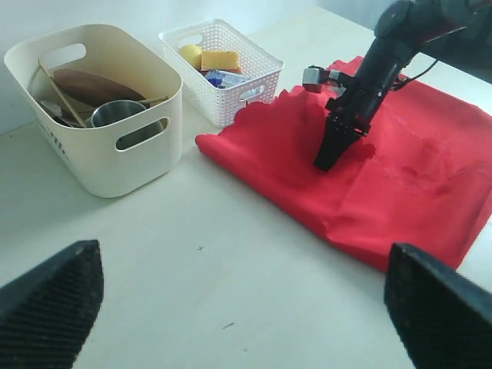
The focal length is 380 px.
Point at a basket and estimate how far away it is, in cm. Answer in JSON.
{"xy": [108, 171], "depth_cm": 49.5}
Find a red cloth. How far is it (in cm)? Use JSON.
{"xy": [412, 184], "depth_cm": 58.6}
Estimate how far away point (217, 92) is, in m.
0.606
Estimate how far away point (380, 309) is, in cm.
45.3
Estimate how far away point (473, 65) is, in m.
2.169
